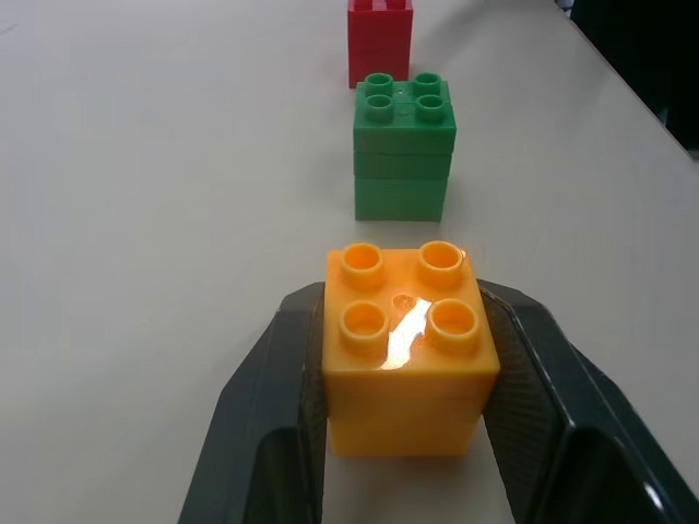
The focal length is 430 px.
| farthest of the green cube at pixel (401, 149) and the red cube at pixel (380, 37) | the red cube |
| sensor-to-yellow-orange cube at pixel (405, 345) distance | 7.6 cm |
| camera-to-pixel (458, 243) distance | 13.7 cm |
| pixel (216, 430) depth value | 6.0 cm |
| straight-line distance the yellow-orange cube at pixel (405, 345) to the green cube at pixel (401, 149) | 7.3 cm |
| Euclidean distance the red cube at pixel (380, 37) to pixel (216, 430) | 19.2 cm |
